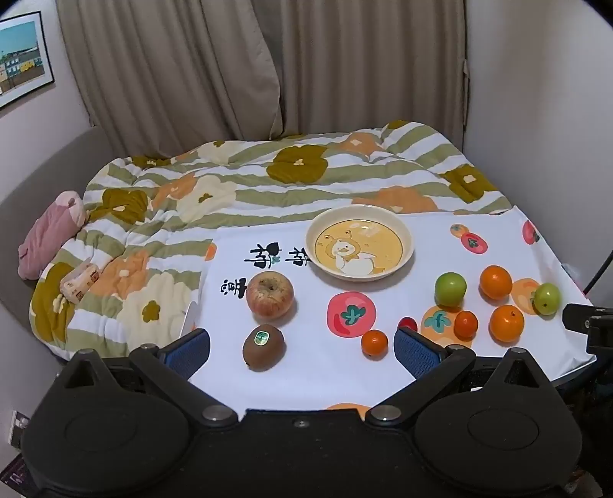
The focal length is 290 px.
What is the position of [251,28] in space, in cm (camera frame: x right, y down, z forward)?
(-21.3, -102.7, 90.4)

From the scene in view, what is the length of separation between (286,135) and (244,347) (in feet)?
4.135

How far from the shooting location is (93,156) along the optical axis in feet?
3.839

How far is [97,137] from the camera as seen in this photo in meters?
1.210

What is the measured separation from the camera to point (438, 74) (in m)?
1.129

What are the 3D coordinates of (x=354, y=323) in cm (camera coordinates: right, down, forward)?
(7.8, 8.5, 41.1)

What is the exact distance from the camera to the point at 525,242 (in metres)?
0.469

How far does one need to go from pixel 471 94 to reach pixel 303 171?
3.447 ft

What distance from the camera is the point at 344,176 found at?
0.998m

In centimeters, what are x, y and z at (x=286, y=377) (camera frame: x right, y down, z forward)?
(-1.9, 15.0, 36.3)

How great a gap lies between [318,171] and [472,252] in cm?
70.8

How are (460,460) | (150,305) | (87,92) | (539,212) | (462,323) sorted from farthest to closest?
(87,92) > (539,212) > (150,305) > (462,323) > (460,460)

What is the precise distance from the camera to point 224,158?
129.8cm

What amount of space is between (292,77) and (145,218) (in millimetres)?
930

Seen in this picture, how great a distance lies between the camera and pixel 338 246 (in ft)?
1.705

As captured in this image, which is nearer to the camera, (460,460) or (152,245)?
(460,460)

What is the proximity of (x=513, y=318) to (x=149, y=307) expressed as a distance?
83.6 centimetres

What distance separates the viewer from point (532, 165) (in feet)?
2.670

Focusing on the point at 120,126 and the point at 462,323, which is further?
the point at 120,126

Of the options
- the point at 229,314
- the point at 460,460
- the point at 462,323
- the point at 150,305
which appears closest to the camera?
the point at 460,460

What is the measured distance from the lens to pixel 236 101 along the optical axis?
47.44 inches

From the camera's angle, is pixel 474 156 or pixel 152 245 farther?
pixel 474 156

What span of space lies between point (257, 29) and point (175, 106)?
616 mm
